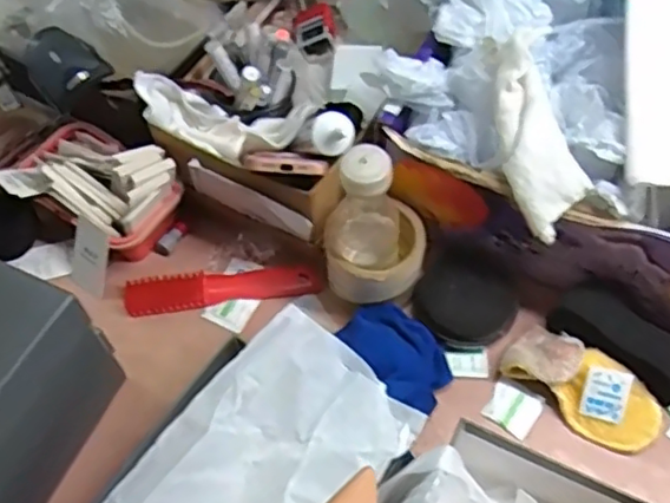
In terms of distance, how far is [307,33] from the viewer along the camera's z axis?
2.644 ft

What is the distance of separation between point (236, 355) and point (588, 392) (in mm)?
303

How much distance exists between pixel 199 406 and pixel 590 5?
1.709 ft

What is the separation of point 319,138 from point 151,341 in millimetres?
254

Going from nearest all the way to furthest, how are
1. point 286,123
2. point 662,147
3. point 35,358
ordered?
point 35,358 < point 662,147 < point 286,123

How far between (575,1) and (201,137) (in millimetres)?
371

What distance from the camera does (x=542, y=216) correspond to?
0.572 meters

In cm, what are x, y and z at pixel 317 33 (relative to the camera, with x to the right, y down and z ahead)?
(-1.9, -23.9, 79.6)

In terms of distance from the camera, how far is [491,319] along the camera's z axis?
2.137ft

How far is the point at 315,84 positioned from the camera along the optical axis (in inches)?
30.99

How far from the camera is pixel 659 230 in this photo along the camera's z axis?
0.569 meters

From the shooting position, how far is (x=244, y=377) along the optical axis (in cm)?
59.0

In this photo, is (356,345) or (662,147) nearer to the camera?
(662,147)

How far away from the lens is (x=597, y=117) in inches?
22.96

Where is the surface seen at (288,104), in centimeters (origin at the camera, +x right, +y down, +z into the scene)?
(-4.7, -14.8, 73.2)

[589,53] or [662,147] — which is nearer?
[662,147]

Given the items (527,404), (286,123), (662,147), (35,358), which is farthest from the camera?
(286,123)

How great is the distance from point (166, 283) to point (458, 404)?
0.991 feet

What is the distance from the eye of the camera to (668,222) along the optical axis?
1.913 feet

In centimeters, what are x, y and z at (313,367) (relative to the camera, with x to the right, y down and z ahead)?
(-1.8, 9.5, 59.3)

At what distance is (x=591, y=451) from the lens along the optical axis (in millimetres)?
619

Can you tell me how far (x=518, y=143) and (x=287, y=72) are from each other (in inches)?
9.54

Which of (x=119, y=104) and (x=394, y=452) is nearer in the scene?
(x=394, y=452)
